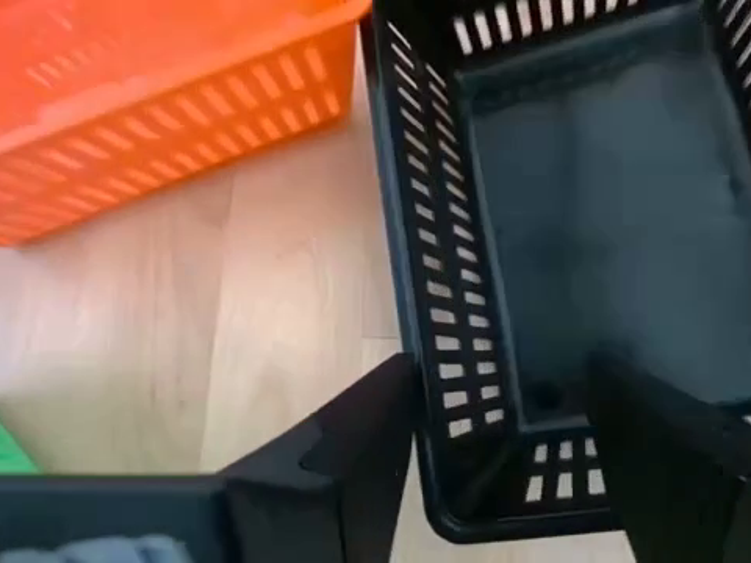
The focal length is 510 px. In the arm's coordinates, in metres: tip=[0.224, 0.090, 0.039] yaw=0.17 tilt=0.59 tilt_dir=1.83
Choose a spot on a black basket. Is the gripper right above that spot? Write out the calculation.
Black basket: at (661, 163)
Where the gripper would land: (497, 377)
Offset right in the image ≈ 0.053 m
Offset up in the image ≈ 0.065 m
Image right, in the arm's axes = (cos(yaw), sin(yaw)) = (cos(0.17), sin(0.17)) = (0.986, 0.169)
Image up, in the arm's axes = (-sin(yaw), cos(yaw)) = (-0.169, 0.986)
Move = offset right * image right + offset up * image up = 0.053 * (0.986, 0.169) + 0.065 * (-0.169, 0.986) = (0.041, 0.073) m
New position = tip + move = (0.224, 0.090) + (0.041, 0.073) = (0.265, 0.163) m
Length of the move = sqrt(0.041^2 + 0.073^2) = 0.084 m
Lined up (within 0.02 m)? 0.084 >= 0.02, so no
